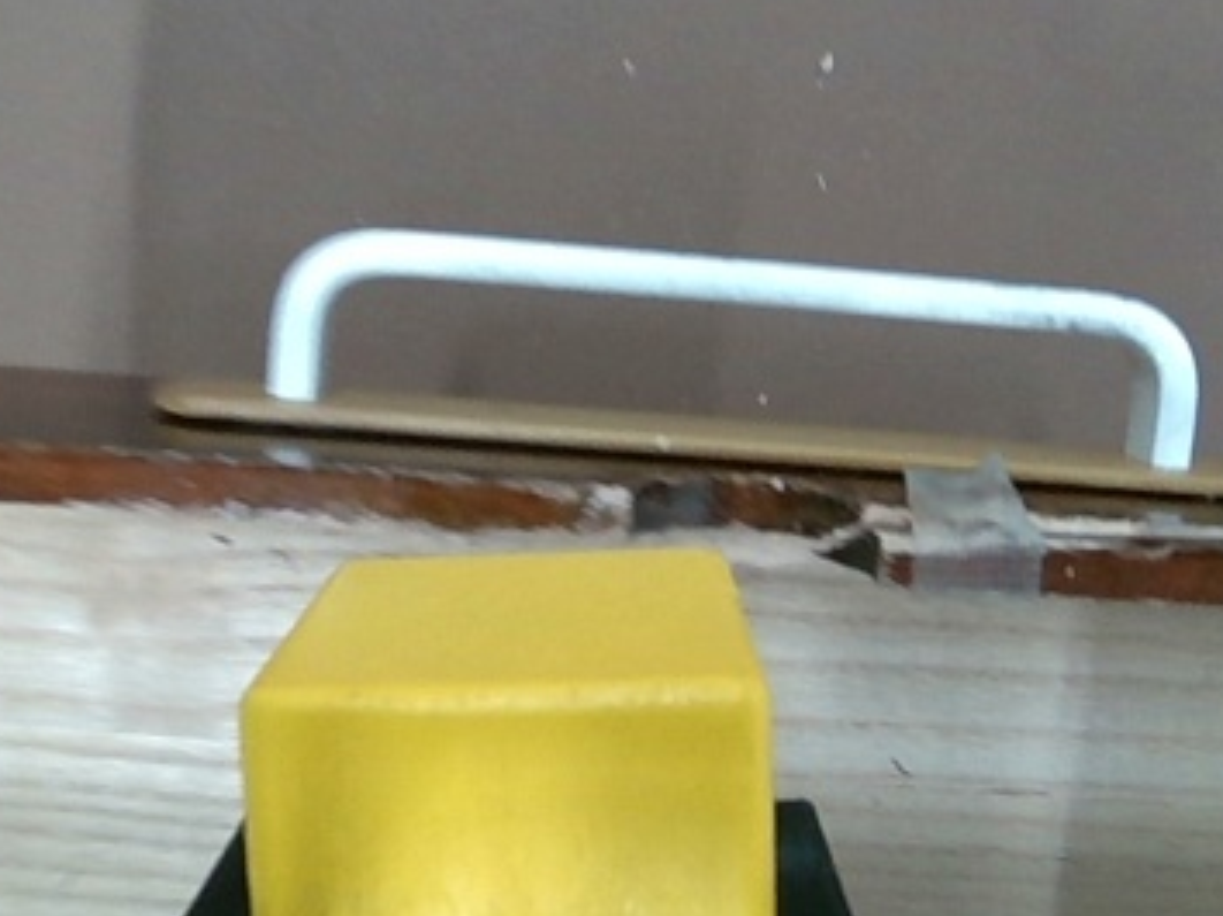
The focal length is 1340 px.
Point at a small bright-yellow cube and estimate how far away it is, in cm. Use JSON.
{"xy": [513, 907], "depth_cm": 12.1}
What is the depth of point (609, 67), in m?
0.369
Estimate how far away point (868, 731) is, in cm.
28.0
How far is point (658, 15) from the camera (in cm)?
36.7
